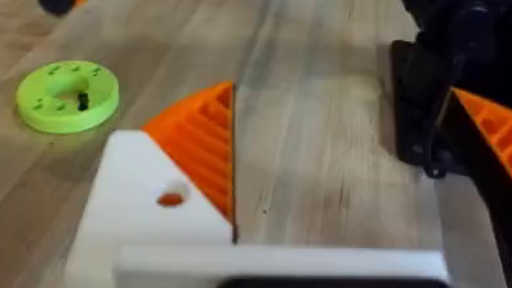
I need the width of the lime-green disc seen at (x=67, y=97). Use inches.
Around 3.4 in across.
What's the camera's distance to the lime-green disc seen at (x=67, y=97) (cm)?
About 43.2 cm from the camera.
